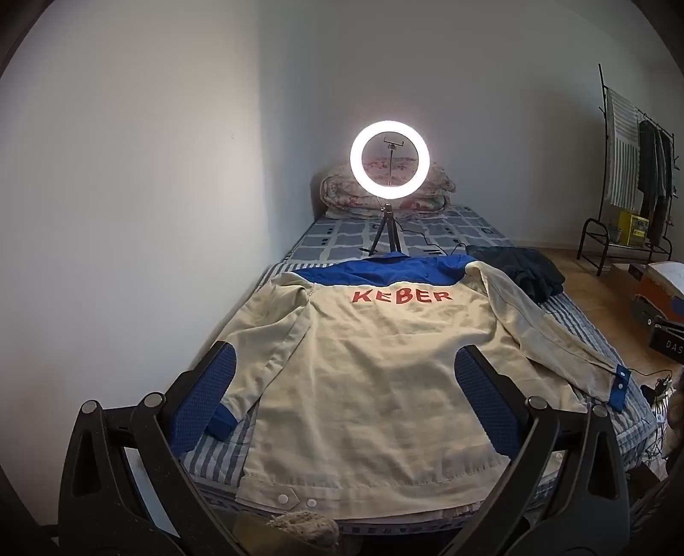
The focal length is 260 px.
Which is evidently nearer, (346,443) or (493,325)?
(346,443)

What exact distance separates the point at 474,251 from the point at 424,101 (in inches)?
52.18

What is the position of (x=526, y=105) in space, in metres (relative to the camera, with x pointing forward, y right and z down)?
(1.367, 1.432, -1.288)

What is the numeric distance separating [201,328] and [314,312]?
269mm

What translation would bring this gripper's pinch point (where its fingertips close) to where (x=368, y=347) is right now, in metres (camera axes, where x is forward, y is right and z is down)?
(0.366, 0.053, 0.112)

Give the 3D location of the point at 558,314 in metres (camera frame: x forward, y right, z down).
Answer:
(0.531, 0.586, 0.116)

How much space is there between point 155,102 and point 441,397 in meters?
0.69

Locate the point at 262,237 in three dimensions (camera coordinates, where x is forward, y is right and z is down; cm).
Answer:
(82.6, -25.7, -11.1)

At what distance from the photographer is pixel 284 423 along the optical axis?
35.7cm

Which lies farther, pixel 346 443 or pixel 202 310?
pixel 202 310

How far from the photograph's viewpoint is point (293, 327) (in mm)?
536

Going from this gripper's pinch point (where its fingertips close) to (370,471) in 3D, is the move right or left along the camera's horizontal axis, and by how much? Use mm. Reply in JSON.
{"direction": "right", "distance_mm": 38}

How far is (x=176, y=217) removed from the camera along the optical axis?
16.66 inches

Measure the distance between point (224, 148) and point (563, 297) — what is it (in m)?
1.04

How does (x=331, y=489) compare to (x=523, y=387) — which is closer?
(x=331, y=489)

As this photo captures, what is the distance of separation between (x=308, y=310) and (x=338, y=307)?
0.284 ft

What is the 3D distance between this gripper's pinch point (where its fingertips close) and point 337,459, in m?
0.28

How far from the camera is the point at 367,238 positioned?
3.835ft

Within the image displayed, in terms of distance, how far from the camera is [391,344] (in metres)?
0.50

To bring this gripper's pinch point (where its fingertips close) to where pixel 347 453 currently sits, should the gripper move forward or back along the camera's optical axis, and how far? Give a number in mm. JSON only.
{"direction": "forward", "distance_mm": 175}

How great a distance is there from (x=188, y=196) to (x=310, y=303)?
1.178 ft

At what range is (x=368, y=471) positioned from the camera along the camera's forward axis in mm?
274

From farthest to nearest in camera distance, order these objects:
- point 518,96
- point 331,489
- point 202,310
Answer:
point 518,96
point 202,310
point 331,489

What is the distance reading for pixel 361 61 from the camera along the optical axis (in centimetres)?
139.9

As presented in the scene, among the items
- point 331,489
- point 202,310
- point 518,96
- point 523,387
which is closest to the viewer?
point 331,489

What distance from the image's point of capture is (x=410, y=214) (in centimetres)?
136.3

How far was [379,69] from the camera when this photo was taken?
55.87 inches
